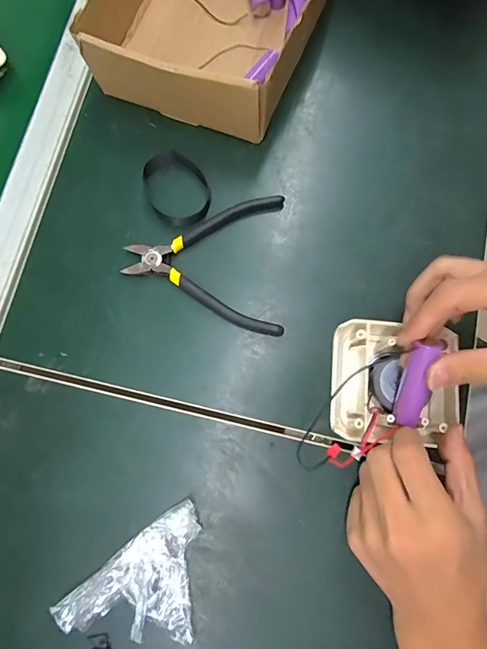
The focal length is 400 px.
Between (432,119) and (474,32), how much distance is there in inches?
4.00

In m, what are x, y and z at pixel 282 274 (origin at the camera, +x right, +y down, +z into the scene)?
(0.035, -0.044, 0.356)

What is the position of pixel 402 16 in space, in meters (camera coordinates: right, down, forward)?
(0.159, -0.306, 0.403)

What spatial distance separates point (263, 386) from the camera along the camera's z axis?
1.113ft

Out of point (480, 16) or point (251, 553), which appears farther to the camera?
point (480, 16)

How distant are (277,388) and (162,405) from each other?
0.097 meters

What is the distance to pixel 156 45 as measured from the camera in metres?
0.411

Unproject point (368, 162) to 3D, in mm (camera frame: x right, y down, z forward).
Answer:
(119, -154, 386)

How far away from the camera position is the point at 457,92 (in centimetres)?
39.6

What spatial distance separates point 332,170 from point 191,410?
0.256 meters

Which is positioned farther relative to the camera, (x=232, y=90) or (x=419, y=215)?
(x=419, y=215)

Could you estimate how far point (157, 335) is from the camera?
1.143 feet

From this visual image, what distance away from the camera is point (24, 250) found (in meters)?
0.366

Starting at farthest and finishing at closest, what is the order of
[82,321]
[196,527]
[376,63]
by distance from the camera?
1. [376,63]
2. [82,321]
3. [196,527]

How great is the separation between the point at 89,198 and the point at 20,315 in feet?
0.401

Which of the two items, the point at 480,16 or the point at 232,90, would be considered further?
the point at 480,16

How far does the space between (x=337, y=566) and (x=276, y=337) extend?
0.181 meters

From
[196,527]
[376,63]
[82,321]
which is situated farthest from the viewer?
[376,63]

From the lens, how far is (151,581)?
302 millimetres

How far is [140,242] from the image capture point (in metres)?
0.365

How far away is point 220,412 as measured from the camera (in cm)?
33.4

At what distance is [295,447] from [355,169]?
0.260 m

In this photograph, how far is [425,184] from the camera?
14.78 inches
